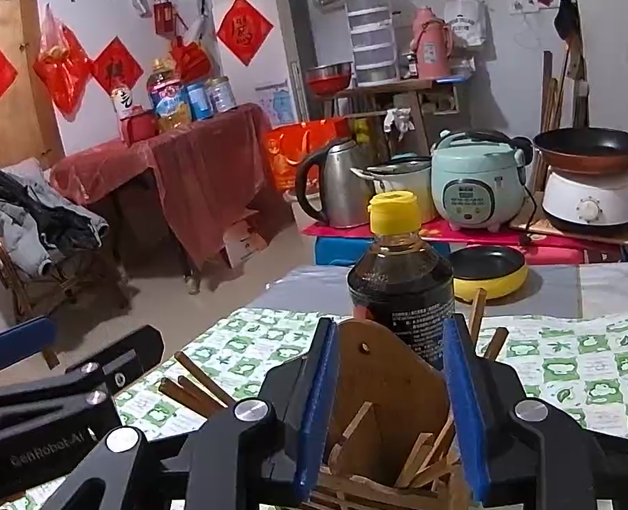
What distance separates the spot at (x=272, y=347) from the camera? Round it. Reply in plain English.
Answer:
Looks like 2 ft.
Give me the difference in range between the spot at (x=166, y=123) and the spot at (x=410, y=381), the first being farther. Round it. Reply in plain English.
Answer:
5 ft behind.
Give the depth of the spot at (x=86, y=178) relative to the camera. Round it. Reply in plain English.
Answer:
The depth is 6 ft.
